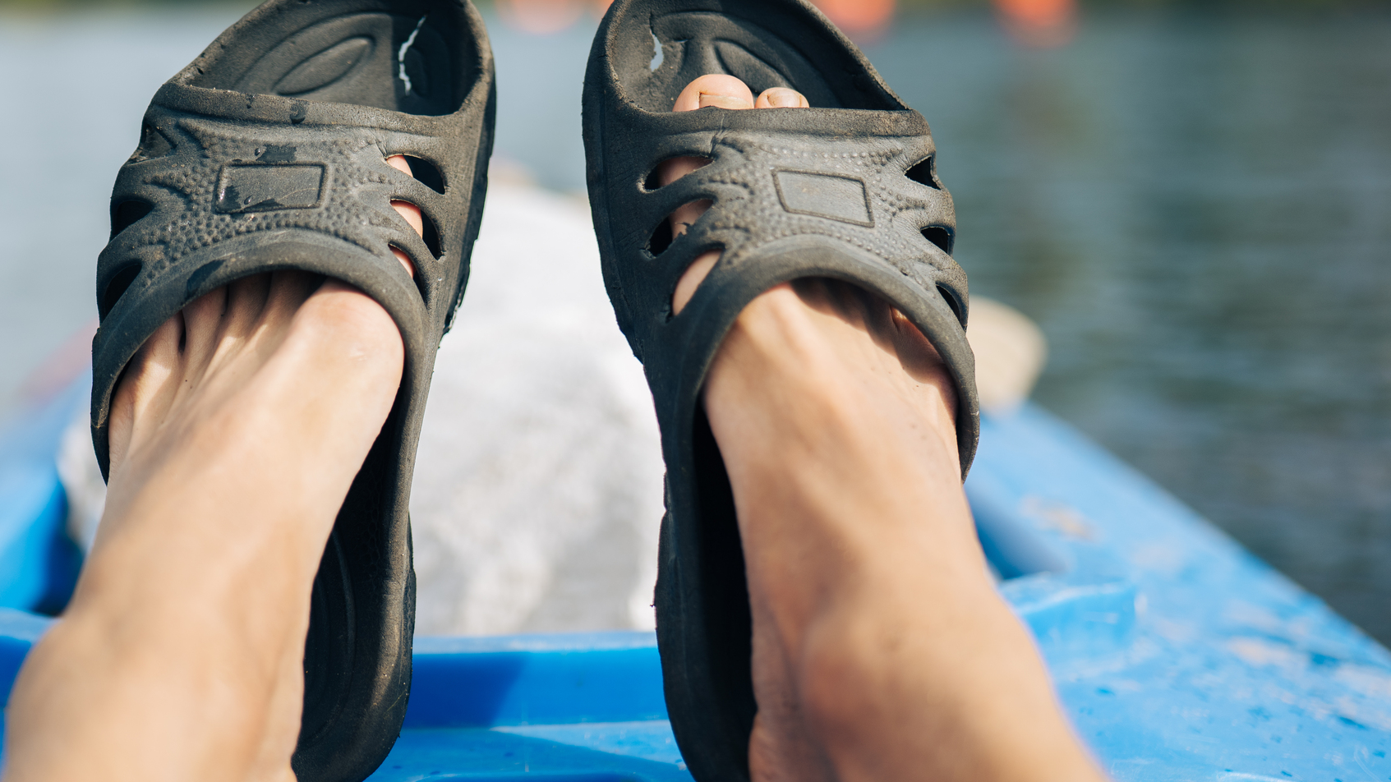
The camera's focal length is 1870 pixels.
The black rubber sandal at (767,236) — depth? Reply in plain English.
52.8 centimetres or so.

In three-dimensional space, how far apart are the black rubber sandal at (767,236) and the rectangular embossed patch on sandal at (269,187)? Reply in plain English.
Estimated: 14.7 centimetres.

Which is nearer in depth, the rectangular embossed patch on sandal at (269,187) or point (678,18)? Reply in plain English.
It looks like the rectangular embossed patch on sandal at (269,187) is nearer.

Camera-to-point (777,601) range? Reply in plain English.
Point (777,601) sits about 48.2 centimetres away.

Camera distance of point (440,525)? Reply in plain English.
Roughly 65.9 centimetres from the viewpoint.

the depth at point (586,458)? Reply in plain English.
Roughly 66.8 centimetres.

